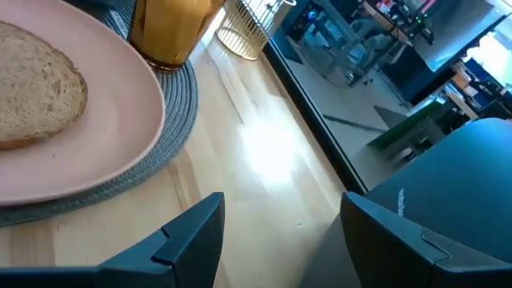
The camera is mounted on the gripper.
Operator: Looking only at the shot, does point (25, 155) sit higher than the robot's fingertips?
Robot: Yes.
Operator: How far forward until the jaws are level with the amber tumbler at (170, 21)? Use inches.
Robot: 7.9 inches.
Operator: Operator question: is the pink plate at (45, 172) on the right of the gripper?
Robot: No.
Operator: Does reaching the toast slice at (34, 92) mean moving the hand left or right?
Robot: Left.
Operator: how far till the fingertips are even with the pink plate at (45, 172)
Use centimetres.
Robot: 6.2 centimetres.
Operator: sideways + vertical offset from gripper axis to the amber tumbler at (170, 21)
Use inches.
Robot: 3.9 inches left and 3.2 inches up.
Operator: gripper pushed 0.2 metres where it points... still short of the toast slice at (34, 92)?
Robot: No.
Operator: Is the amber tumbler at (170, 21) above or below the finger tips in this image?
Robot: Above.
